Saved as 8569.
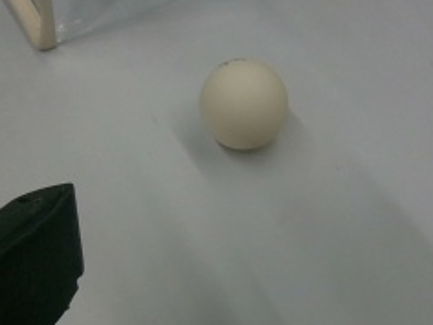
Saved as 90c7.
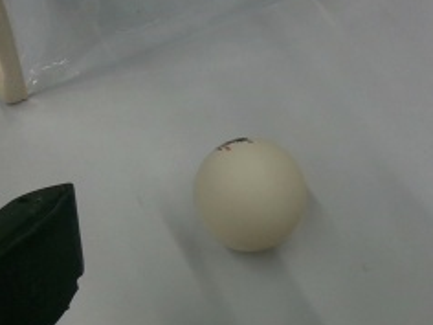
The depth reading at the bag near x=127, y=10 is 0.208 m.
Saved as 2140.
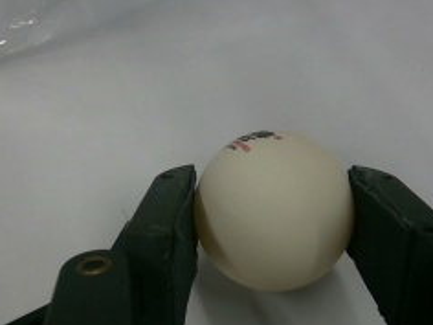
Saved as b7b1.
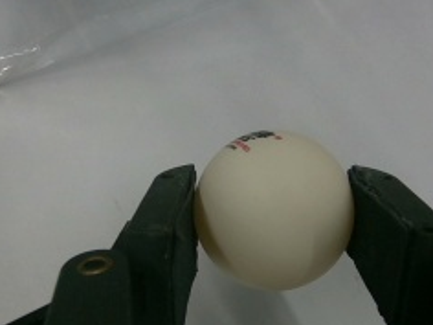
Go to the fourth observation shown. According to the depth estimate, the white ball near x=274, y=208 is 0.072 m from the camera.
